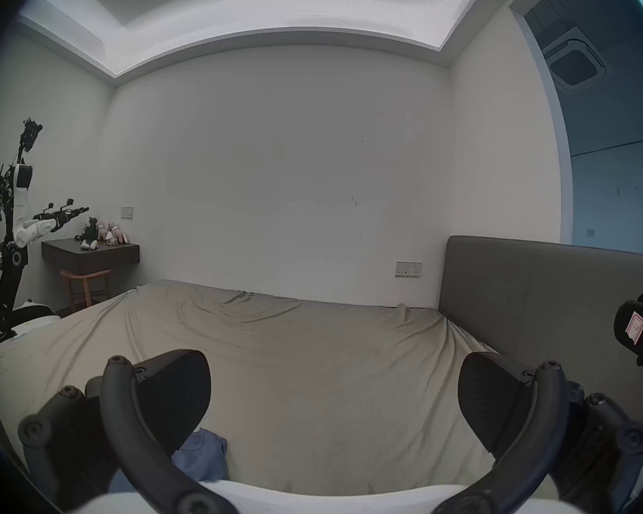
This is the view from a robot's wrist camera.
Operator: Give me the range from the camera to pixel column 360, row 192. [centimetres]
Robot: Maybe 130.7 cm.
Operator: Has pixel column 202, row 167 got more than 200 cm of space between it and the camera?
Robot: no
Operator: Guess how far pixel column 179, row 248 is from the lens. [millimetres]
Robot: Somewhere near 1393 mm.
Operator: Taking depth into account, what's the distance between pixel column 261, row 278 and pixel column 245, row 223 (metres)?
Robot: Best guess: 0.362 m.
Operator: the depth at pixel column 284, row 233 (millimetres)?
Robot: Its depth is about 1356 mm.
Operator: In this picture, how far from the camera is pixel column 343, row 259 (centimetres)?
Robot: Depth: 136.7 cm.
